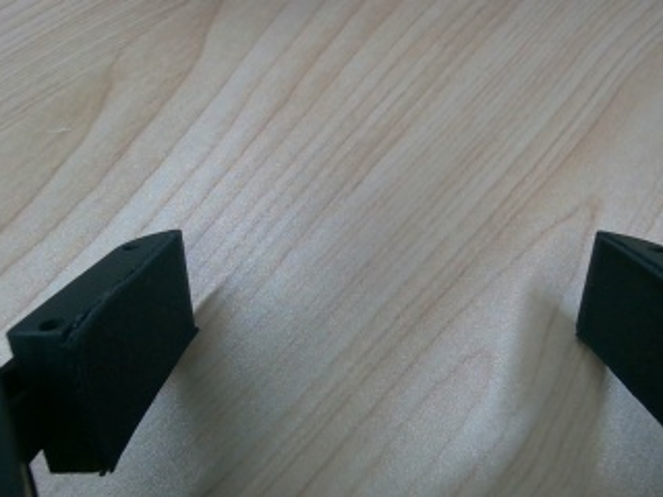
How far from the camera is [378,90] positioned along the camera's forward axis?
129 mm

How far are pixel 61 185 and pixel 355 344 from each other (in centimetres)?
8.6

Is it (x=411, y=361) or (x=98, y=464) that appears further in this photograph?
(x=411, y=361)

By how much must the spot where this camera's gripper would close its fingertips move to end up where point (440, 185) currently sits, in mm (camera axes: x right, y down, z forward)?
(14, -24, 2)

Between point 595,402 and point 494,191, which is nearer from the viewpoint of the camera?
point 595,402

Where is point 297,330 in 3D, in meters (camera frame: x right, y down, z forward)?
(-0.007, 0.018, 0.100)

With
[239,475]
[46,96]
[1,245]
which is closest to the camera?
[239,475]

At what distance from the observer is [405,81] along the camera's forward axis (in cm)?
13.0

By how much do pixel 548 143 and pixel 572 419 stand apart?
0.071 meters

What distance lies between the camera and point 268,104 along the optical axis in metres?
0.128

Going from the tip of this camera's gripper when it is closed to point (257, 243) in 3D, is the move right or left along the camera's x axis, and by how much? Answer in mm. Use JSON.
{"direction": "left", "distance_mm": 32}

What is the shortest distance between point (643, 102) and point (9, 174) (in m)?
0.176

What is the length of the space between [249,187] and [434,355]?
0.061 m

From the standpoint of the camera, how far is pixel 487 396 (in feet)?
0.303

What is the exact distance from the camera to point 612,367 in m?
0.083

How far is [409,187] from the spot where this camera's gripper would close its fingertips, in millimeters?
24

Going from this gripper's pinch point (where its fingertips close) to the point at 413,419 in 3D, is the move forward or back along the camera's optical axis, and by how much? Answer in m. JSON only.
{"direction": "back", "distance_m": 0.022}

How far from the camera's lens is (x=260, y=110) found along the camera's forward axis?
12.7 cm

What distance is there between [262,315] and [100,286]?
0.039m

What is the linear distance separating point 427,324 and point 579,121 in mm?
75

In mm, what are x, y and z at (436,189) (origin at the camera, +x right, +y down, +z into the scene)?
(27, -15, 114)

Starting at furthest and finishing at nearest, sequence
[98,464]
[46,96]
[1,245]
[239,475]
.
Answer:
1. [46,96]
2. [1,245]
3. [239,475]
4. [98,464]

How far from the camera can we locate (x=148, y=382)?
77mm

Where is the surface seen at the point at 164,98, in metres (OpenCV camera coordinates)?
(-0.048, -0.043, 0.130)

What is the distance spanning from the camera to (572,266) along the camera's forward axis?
0.342ft

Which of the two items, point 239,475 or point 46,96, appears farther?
point 46,96

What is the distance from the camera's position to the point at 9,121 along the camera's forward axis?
12.8 centimetres
